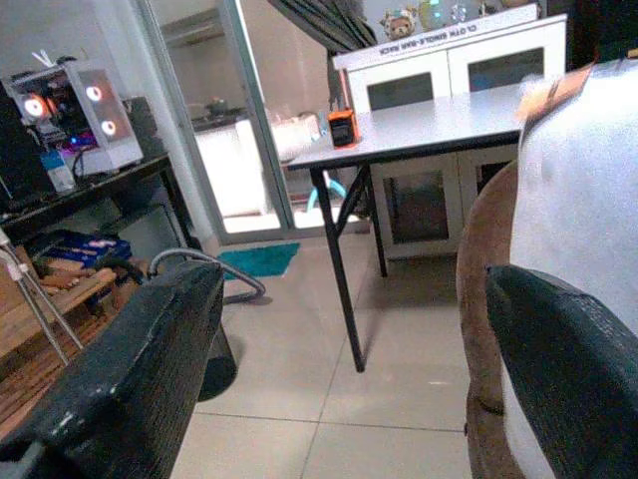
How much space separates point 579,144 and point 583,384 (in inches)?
10.84

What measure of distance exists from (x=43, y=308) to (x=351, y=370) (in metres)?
0.837

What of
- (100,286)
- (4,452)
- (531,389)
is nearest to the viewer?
(4,452)

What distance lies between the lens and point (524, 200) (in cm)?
35.2

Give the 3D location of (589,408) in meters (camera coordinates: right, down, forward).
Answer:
(0.042, 0.027, 0.064)

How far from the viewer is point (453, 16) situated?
144.4 centimetres

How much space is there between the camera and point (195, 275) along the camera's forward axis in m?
0.082

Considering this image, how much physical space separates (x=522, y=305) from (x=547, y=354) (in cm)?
1.2

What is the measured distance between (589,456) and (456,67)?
142.5 cm

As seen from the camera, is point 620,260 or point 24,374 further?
point 24,374

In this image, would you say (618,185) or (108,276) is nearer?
(618,185)

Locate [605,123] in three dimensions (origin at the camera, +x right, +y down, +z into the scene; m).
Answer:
(0.190, -0.079, 0.271)

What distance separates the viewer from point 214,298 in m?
0.095

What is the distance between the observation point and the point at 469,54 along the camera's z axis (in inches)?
50.20

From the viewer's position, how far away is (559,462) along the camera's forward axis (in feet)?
0.238

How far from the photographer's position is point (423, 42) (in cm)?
129.7

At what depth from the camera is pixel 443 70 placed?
4.322 feet
